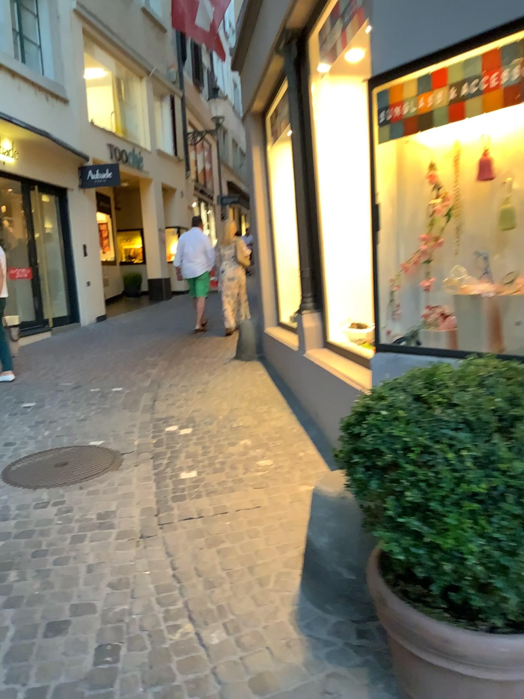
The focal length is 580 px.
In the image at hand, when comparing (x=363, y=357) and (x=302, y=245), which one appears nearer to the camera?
(x=363, y=357)

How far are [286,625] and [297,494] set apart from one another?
108 centimetres

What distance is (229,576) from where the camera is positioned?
2377 mm

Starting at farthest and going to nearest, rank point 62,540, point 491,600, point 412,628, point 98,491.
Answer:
1. point 98,491
2. point 62,540
3. point 412,628
4. point 491,600

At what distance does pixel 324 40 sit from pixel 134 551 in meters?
3.36

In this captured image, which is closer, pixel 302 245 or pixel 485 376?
pixel 485 376

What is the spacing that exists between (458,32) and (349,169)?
2.49 meters

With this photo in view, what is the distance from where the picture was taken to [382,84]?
204cm

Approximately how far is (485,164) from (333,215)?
2.58 m

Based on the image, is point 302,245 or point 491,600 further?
point 302,245

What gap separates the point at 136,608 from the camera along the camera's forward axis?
2193mm

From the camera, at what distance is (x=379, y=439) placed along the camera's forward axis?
134 cm

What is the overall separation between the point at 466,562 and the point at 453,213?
127 cm

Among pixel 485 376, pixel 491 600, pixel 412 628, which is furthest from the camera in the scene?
pixel 485 376

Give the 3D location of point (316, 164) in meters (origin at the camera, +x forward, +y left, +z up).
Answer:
(4.25, -0.41, 1.30)

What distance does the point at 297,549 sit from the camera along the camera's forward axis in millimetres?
2557

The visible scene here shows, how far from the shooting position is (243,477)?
11.1 ft

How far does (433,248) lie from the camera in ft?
6.89

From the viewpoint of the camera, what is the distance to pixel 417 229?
2146 millimetres

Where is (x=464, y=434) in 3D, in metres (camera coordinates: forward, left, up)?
(1.24, -0.43, -0.20)

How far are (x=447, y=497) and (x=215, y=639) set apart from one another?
1.22 metres

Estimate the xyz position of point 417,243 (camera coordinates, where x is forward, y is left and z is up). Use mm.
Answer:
(2148, -580, 366)

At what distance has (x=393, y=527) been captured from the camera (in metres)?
1.24
